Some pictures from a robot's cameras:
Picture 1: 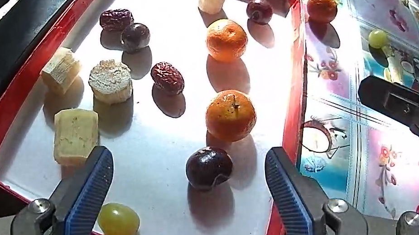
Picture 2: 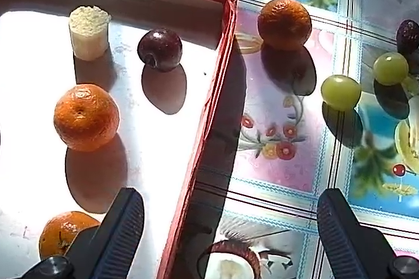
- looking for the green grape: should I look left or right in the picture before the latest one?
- Left
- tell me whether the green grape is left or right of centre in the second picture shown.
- Right
